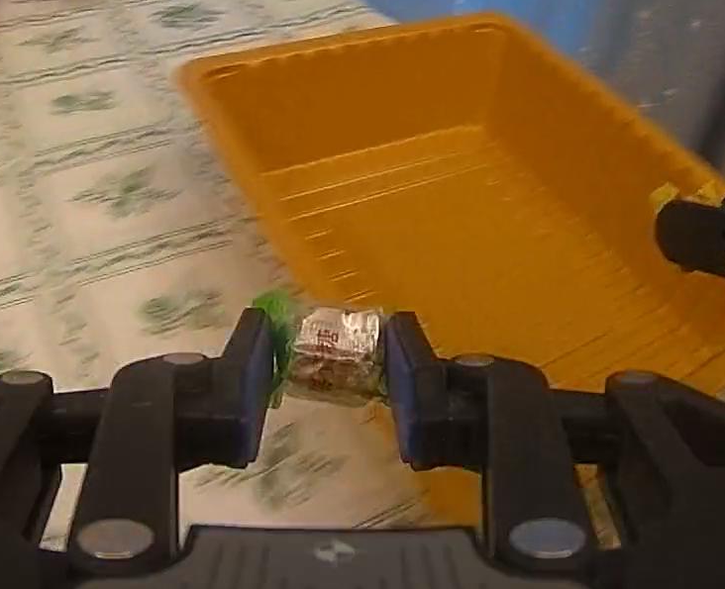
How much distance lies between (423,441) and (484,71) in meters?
0.370

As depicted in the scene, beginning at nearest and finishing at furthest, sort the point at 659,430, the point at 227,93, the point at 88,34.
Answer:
1. the point at 659,430
2. the point at 227,93
3. the point at 88,34

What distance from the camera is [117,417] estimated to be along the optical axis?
8.6 cm

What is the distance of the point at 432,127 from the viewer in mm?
436

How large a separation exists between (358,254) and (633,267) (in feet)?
0.475

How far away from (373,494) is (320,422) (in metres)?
0.038

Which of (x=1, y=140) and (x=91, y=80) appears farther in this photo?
(x=91, y=80)

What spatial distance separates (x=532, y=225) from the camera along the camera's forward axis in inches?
15.53

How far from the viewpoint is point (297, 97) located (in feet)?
1.251

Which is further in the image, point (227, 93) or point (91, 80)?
point (91, 80)

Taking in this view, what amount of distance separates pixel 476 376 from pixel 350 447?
7.63 inches

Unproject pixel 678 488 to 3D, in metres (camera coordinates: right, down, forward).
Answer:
(0.033, 0.022, 0.072)

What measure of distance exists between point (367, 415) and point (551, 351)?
0.304 feet

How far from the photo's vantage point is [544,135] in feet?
1.347

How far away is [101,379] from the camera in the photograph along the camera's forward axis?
0.296 m

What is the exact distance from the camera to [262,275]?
13.75 inches

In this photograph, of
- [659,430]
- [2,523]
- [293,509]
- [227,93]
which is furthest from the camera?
[227,93]

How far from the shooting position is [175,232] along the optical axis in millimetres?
359

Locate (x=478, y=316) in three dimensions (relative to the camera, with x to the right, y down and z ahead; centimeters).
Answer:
(5.5, 1.1, 34.7)

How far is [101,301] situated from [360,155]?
0.172 meters

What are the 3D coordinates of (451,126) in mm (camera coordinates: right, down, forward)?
(55, -102, 442)

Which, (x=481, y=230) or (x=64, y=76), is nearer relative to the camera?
(x=481, y=230)

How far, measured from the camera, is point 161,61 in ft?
1.493
